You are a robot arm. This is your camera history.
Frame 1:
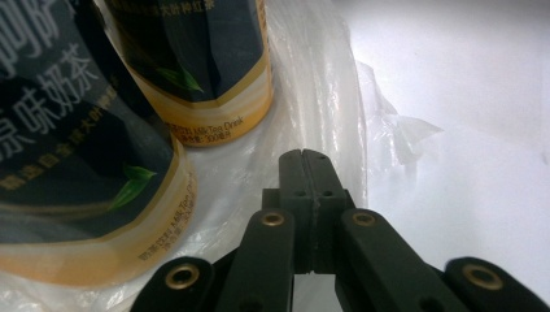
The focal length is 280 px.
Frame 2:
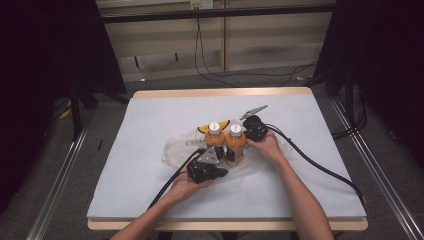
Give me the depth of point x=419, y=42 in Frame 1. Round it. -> 6 inches.
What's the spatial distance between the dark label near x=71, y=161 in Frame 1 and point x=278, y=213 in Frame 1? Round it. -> 2 inches.
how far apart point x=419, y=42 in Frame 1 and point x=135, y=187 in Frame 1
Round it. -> 7 inches.
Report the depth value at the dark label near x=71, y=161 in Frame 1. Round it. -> 2 inches.
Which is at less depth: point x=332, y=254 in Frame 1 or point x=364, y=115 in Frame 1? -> Point x=332, y=254 in Frame 1.
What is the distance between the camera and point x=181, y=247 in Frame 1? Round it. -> 3 inches.
